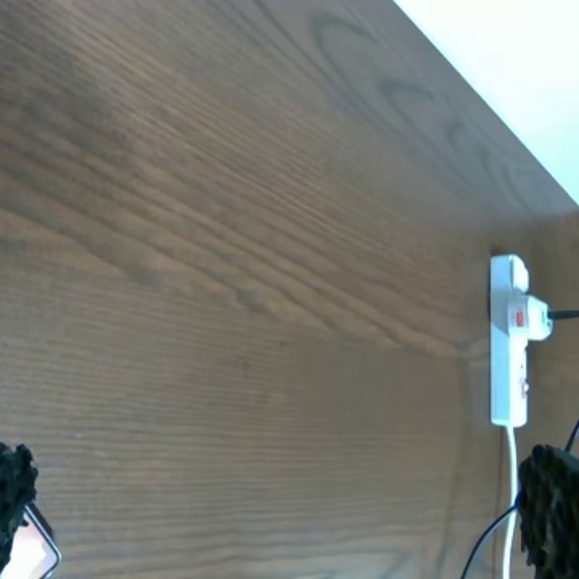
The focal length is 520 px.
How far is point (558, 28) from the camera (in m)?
0.556
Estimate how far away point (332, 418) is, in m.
0.402
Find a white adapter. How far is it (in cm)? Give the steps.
Position in the image: (520, 320)
Opposite edges: (520, 259), (522, 425)
Apparent size = √((522 - 520)² + (425 - 259)²) = 166 px
Physical size ≈ 19.8 cm
Distance = focal length × physical size / apparent size = 520 × 19.8 / 166 = 62.0 cm
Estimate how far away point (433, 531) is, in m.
0.498
